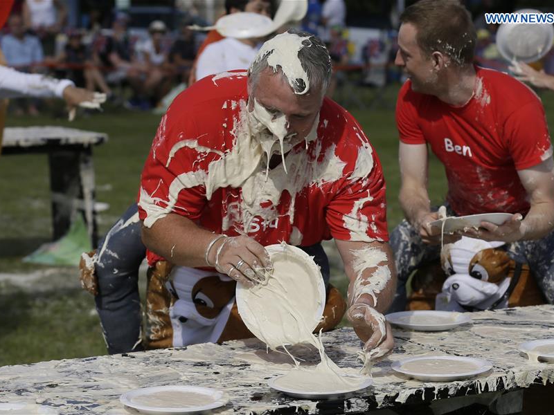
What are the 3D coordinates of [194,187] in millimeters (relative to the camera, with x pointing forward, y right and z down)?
(5961, -295, -71)

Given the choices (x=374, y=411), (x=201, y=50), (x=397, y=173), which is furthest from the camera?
(x=397, y=173)

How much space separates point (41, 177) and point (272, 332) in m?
15.0

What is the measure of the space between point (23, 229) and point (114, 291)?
7944mm

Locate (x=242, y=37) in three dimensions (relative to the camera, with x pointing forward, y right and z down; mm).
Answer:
(10434, -220, -1070)

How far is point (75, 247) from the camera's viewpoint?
13.1m

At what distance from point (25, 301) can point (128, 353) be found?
5.43m

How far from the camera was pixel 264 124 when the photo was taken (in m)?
5.56

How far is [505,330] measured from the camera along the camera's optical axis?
6211mm

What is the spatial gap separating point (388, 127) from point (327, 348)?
21385 mm

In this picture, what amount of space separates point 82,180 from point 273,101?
7.45m

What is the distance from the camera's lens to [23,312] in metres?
10.4

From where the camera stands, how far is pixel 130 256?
7095mm

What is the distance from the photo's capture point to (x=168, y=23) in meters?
45.4

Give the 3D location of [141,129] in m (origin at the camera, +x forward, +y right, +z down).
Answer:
(27.70, -2.26, -1.30)

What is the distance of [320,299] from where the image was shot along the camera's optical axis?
5477mm

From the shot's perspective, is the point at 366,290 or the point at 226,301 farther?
the point at 226,301

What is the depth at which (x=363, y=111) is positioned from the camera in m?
31.9

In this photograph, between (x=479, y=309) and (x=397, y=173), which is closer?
(x=479, y=309)

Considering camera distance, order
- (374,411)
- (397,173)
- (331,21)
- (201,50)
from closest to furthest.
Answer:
(374,411), (201,50), (397,173), (331,21)

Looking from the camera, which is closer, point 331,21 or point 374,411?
point 374,411

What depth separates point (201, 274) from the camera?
22.2 feet

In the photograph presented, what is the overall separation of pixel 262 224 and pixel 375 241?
461 mm
